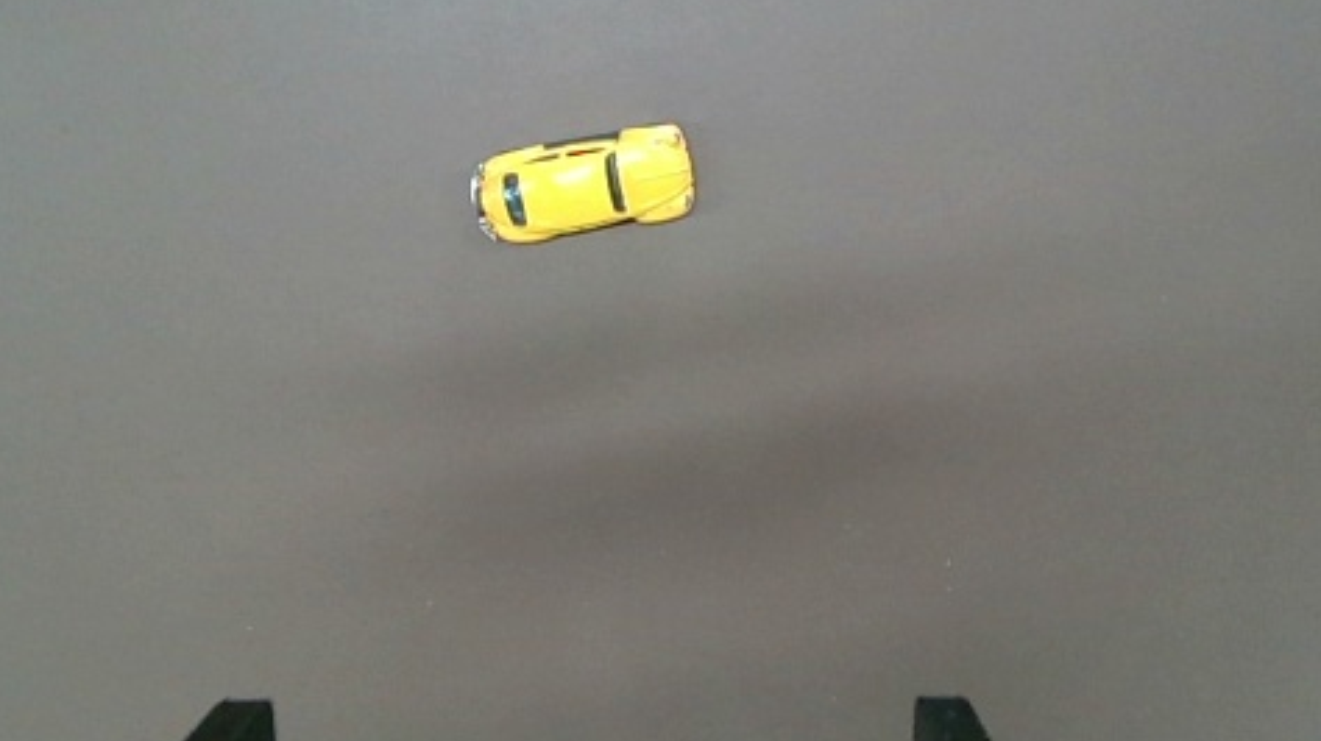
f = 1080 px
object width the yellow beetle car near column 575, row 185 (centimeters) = 4.3
